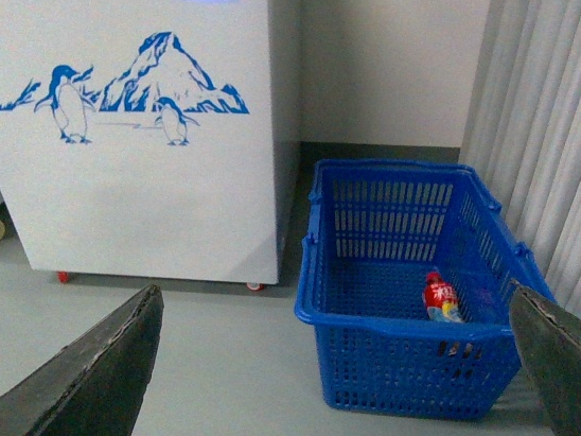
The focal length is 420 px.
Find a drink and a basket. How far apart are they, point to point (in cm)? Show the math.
Drink: at (443, 298), depth ~ 76.8 cm
Basket: at (404, 371), depth ~ 59.1 cm
Difference in the image plane ~ 13.3 cm
Depth difference = 76.8 - 59.1 = 17.7 cm
Total distance = sqrt(difference in the image plane**2 + depth difference**2) = sqrt(13.3**2 + 17.7**2) = 22.1 cm
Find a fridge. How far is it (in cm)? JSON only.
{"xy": [128, 127], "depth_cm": 68.1}
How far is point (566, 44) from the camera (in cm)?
64.1
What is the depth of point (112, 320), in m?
0.084
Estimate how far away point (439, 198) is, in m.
0.863
